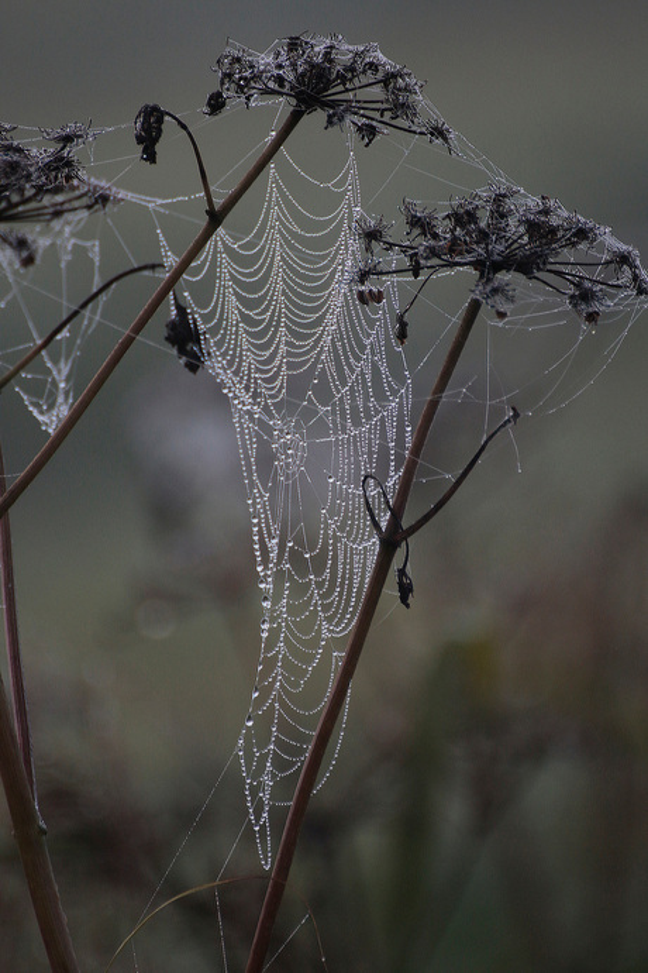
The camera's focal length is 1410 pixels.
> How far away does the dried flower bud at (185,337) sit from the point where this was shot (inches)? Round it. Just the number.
16
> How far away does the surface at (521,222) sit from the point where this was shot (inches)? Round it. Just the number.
18
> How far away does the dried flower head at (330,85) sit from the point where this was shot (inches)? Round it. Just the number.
17
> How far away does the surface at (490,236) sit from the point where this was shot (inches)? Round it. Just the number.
18
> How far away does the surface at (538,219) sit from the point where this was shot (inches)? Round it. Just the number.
18
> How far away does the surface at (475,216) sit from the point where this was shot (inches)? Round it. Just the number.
18
